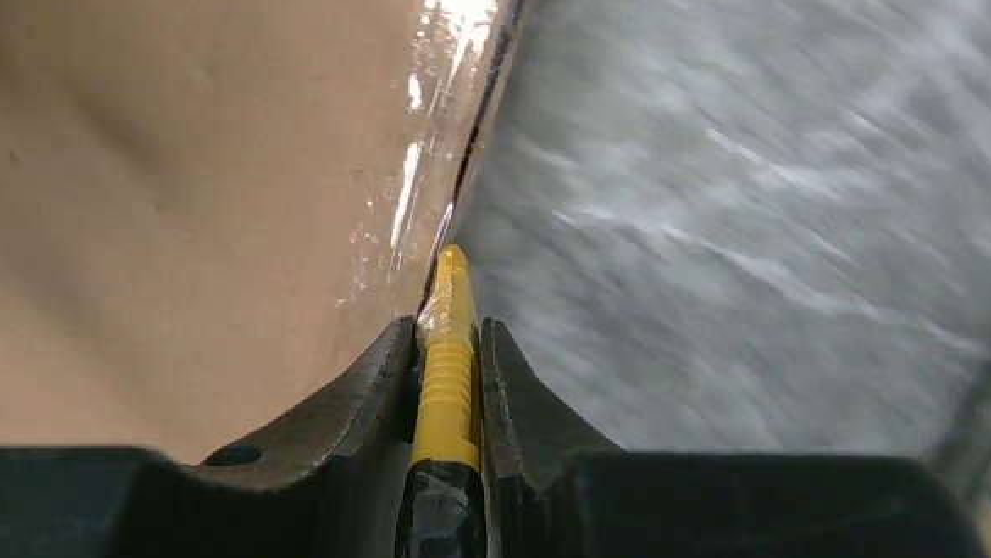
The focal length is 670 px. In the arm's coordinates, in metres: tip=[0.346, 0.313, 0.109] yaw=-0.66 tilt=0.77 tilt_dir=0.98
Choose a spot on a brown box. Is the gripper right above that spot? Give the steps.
Brown box: pixel (207, 68)
Spot straight below the gripper: (446, 335)
Offset right in the picture ≈ -0.078 m
Offset up in the picture ≈ 0.068 m
Picture right, in the arm's axes = (cos(yaw), sin(yaw)) = (cos(-0.66), sin(-0.66)) = (0.790, -0.613)
Picture up, in the arm's axes = (-sin(yaw), cos(yaw)) = (0.613, 0.790)
Move = offset right * picture right + offset up * picture up = -0.078 * (0.790, -0.613) + 0.068 * (0.613, 0.790) = (-0.020, 0.102) m
Goal = tip + move = (0.346, 0.313) + (-0.020, 0.102) = (0.326, 0.415) m
Length of the move = sqrt((-0.020)^2 + 0.102^2) = 0.104 m
Lined up (within 0.02 m)? 0.104 >= 0.02, so no
